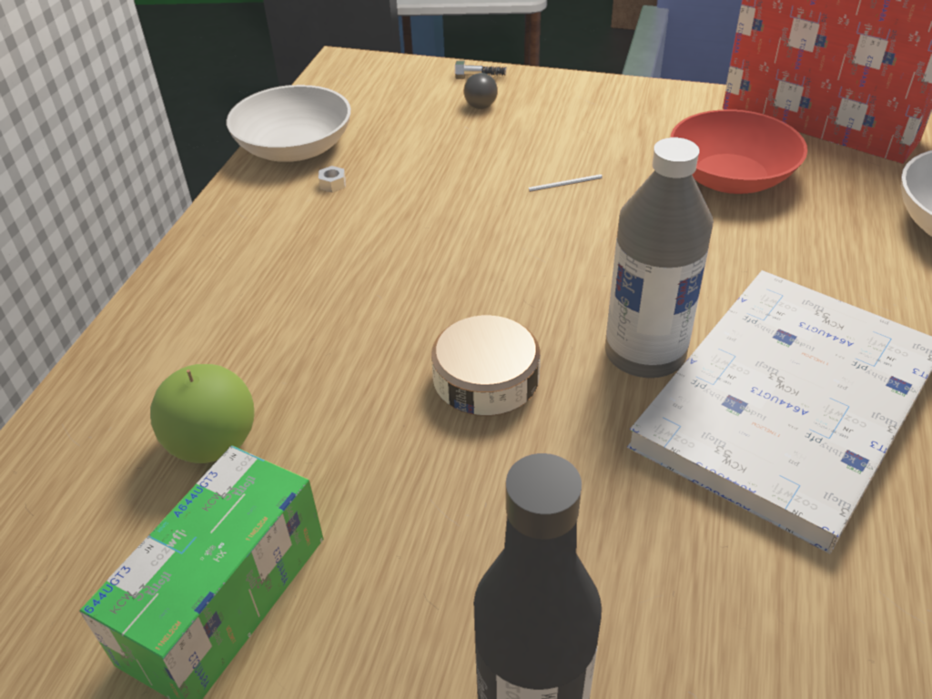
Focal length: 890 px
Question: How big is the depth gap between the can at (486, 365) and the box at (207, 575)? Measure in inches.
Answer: ~6.4 inches

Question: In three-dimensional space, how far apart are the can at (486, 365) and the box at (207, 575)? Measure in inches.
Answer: ~10.3 inches

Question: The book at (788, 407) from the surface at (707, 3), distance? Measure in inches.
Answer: ~81.3 inches

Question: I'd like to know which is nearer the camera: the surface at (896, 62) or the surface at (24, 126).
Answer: the surface at (896, 62)

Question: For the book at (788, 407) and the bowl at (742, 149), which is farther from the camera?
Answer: the bowl

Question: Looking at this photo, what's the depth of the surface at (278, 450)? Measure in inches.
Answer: ~26.3 inches

